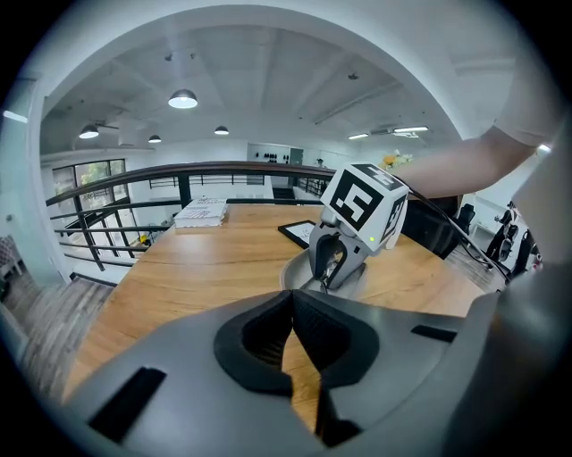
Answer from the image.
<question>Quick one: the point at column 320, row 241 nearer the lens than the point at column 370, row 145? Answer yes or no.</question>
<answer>yes</answer>
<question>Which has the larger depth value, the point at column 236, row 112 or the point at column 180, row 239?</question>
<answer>The point at column 236, row 112 lies farther out.</answer>
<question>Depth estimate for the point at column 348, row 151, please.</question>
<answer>Maybe 21.5 feet.</answer>
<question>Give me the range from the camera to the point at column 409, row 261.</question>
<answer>Around 1.2 feet.</answer>
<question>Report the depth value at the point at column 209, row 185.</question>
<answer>Roughly 19.9 feet.</answer>
